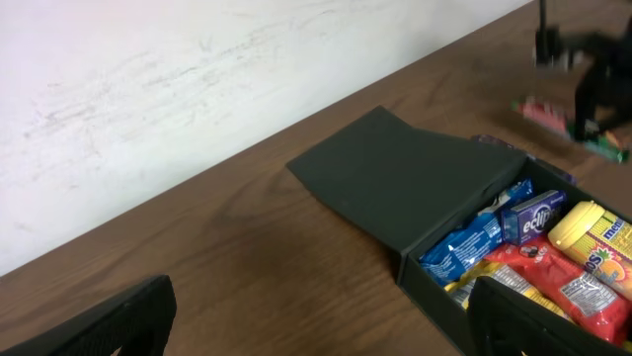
Actual length of the lid at pixel (580, 219), please. (Unit: millimeters)

57

